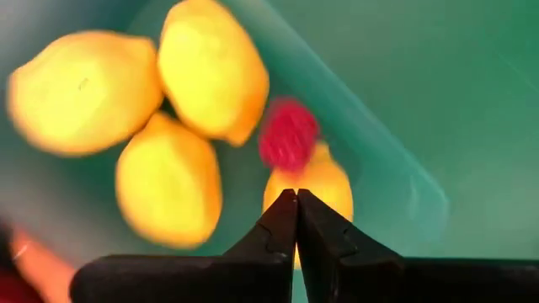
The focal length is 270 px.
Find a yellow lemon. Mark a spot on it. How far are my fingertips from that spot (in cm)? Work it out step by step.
Where the fingertips would meet: pixel (297, 202), depth: about 11.0 cm
Yellow lemon: pixel (85, 93), depth: about 11.4 cm
Forward = object depth - fingertip depth = 11.4 - 11.0 = 0.4 cm
Right of the fingertips: about -8.9 cm
Down from the fingertips: about -4.5 cm
Straight-line distance = sqrt(forward^2 + right^2 + down^2) = sqrt(0.4^2 + (-8.9)^2 + (-4.5)^2) = 10.0 cm
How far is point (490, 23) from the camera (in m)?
0.164
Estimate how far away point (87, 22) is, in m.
0.140
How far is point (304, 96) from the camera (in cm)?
16.8
